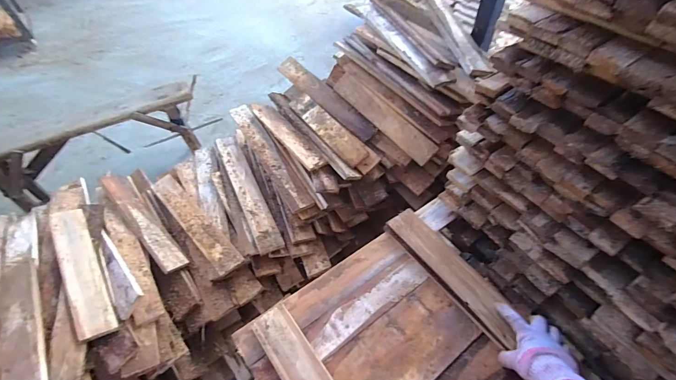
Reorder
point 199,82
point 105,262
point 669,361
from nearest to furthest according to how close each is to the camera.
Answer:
point 669,361 → point 105,262 → point 199,82

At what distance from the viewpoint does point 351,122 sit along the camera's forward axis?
103.6 cm

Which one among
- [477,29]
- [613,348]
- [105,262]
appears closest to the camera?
[613,348]

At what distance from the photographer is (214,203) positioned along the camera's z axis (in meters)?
1.042

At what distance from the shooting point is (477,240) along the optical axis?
30.80 inches

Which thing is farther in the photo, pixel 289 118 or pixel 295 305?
pixel 289 118

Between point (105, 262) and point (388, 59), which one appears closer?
point (105, 262)

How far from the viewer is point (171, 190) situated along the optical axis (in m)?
1.093

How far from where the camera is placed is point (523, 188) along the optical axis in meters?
0.574

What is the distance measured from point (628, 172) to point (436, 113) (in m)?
0.526

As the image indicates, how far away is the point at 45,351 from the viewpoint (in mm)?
686

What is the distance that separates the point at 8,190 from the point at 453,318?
190.9 centimetres

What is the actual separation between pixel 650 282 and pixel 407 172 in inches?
23.89

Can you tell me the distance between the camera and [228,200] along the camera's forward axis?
1.029 meters

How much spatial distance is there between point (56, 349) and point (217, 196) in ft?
1.693

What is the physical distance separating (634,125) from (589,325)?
39.7 centimetres

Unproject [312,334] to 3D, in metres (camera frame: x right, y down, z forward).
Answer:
(-0.048, 0.278, 0.622)

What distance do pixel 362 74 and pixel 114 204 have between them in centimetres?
85.5

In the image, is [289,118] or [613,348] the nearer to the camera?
[613,348]

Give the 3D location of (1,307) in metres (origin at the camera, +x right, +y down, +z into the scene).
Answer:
(-0.789, 0.276, 0.782)

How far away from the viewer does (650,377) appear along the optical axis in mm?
521

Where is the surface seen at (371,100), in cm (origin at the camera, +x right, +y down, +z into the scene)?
(10.8, -28.3, 102.0)

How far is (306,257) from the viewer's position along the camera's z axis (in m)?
0.955
